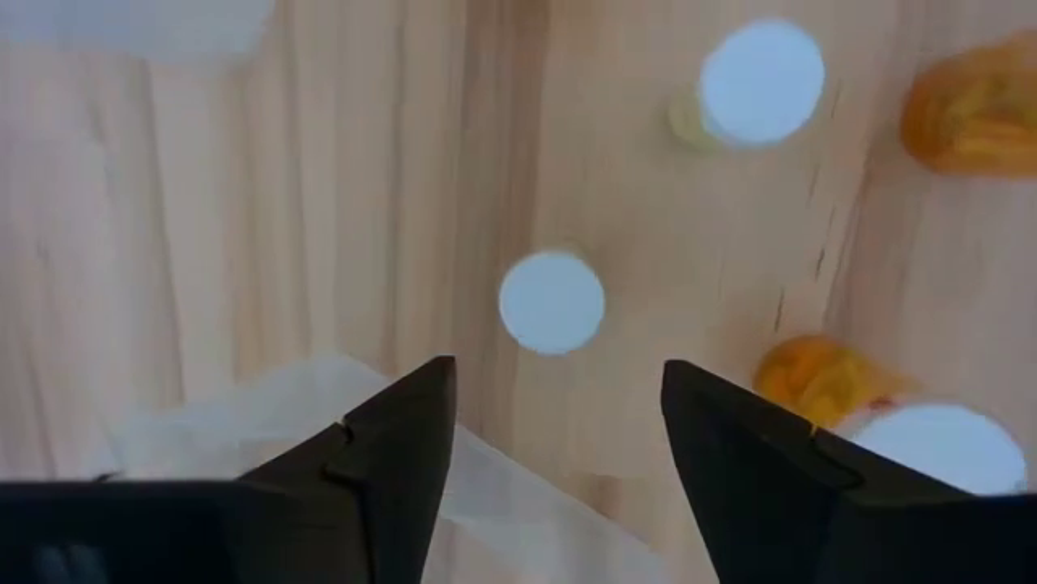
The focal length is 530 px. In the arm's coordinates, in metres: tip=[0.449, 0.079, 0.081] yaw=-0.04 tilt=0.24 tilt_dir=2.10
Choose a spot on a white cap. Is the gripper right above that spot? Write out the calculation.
White cap: pixel (553, 292)
Spot straight below the gripper: (575, 358)
Error right in the image ≈ -0.006 m
Error up in the image ≈ 0.017 m
Image right, in the arm's axes = (cos(yaw), sin(yaw)) = (cos(-0.04), sin(-0.04)) = (0.999, -0.040)
Image up, in the arm's axes = (-sin(yaw), cos(yaw)) = (0.040, 0.999)
Move = error right × image right + error up × image up = -0.006 × (0.999, -0.040) + 0.017 × (0.040, 0.999) = (-0.005, 0.017) m
New position = tip + move = (0.449, 0.079) + (-0.005, 0.017) = (0.444, 0.096) m
Distance to move = √((-0.005)² + 0.017²) = 0.018 m
Lined up (within 0.02 m)? 0.018 < 0.02, so yes
